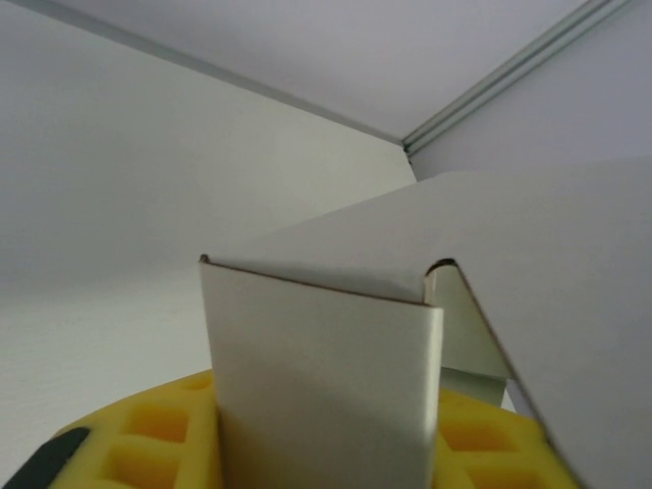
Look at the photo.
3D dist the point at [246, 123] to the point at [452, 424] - 44.3 centimetres
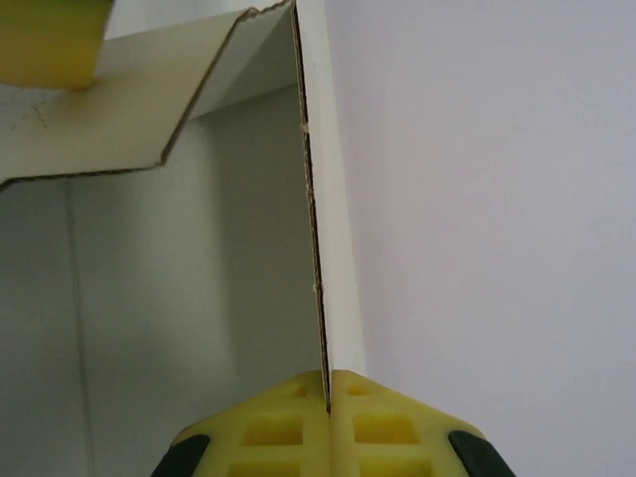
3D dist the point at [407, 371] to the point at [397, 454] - 51.4 centimetres
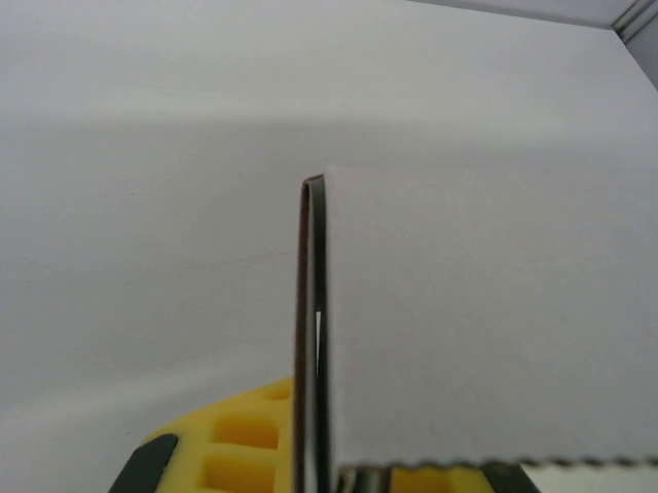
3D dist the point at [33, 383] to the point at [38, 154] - 13.2 centimetres
